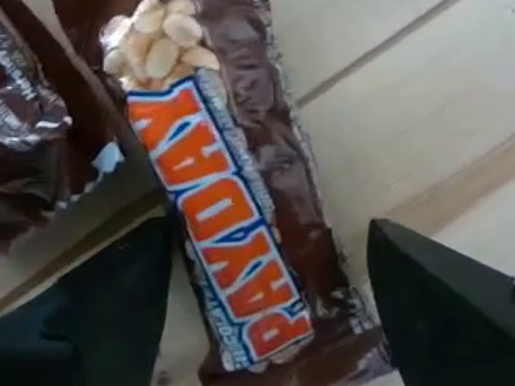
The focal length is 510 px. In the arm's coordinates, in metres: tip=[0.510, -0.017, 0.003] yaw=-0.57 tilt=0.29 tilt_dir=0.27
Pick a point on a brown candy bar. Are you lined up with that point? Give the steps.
Brown candy bar: at (218, 163)
Spot straight below the gripper: (270, 240)
Gap right in the image ≈ -0.015 m
Gap up in the image ≈ 0.019 m
Image right, in the arm's axes = (cos(yaw), sin(yaw)) = (cos(-0.57), sin(-0.57)) = (0.842, -0.540)
Image up, in the arm's axes = (-sin(yaw), cos(yaw)) = (0.540, 0.842)
Move = gap right × image right + gap up × image up = -0.015 × (0.842, -0.540) + 0.019 × (0.540, 0.842) = (-0.002, 0.024) m
Goal = tip + move = (0.510, -0.017) + (-0.002, 0.024) = (0.508, 0.007) m
Distance to move = √((-0.002)² + 0.024²) = 0.024 m
Lined up (within 0.02 m)? 0.024 ≥ 0.02, so no
